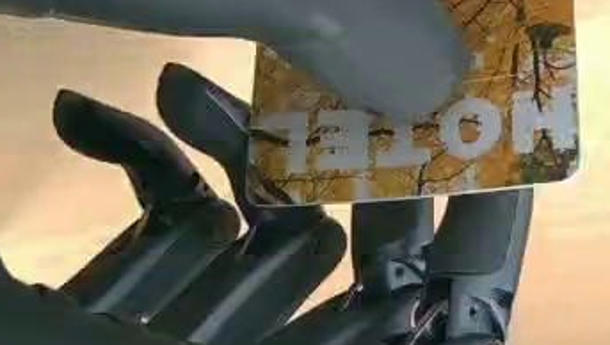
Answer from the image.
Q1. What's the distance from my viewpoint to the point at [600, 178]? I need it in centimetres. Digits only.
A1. 30.7

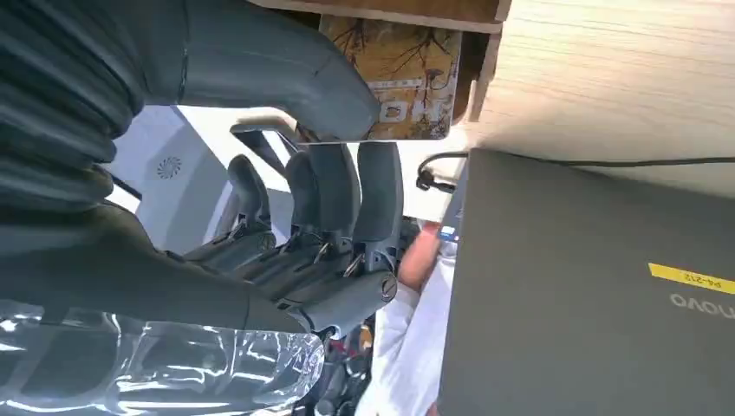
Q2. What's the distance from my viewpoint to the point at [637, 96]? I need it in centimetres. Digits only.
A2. 26.9

